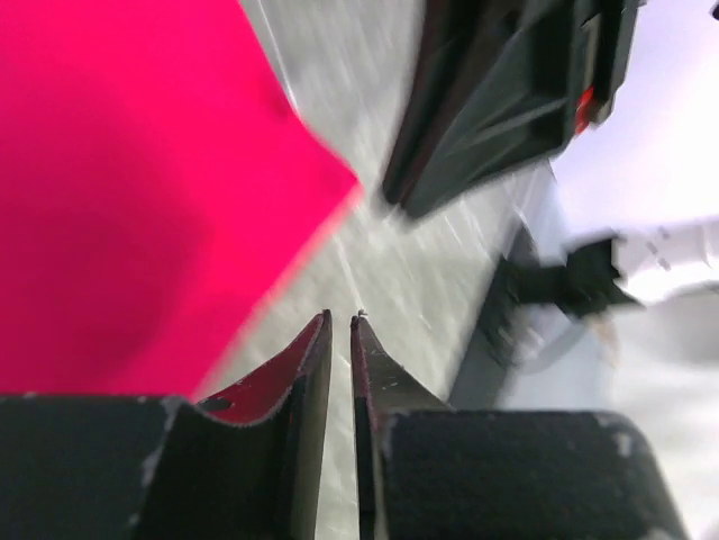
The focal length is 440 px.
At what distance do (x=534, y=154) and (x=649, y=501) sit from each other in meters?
0.18

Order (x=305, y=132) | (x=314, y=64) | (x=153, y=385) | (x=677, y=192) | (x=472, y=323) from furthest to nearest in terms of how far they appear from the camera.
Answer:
(x=677, y=192), (x=472, y=323), (x=314, y=64), (x=305, y=132), (x=153, y=385)

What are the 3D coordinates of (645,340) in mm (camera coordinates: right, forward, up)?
(687, 1039, -161)

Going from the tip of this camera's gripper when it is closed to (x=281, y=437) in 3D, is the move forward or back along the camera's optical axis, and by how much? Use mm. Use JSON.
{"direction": "back", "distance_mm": 80}

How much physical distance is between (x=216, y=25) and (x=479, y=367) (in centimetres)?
42.6

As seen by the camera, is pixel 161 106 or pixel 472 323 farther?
pixel 472 323

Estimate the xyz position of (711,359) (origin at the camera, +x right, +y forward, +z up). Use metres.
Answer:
(0.794, 0.975, -0.194)

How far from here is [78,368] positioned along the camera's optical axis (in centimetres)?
18.7

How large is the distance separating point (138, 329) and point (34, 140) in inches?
3.60

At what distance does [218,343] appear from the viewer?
0.786 ft

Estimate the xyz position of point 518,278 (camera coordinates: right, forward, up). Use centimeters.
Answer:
(20.4, 55.9, -0.7)

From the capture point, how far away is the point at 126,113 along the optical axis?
210 millimetres

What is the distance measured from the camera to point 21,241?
0.578 ft

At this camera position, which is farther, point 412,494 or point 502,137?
point 502,137

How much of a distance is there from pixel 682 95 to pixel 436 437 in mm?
764

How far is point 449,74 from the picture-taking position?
17.2cm

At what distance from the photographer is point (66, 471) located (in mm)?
31

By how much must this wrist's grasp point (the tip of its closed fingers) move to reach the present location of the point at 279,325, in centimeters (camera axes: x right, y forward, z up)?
(-4.6, 14.3, -1.7)

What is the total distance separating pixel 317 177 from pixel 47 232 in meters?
0.17

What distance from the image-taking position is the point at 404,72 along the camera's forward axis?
0.43 meters

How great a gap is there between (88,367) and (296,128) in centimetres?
18.8

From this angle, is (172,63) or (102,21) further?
(172,63)

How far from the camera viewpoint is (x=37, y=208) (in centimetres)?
18.1

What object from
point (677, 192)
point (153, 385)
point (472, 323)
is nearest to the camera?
point (153, 385)

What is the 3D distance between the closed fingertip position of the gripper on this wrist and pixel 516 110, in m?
0.11

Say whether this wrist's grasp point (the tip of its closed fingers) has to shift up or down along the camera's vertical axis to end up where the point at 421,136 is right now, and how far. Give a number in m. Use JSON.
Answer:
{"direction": "up", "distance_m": 0.073}

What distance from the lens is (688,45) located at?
1.835 ft
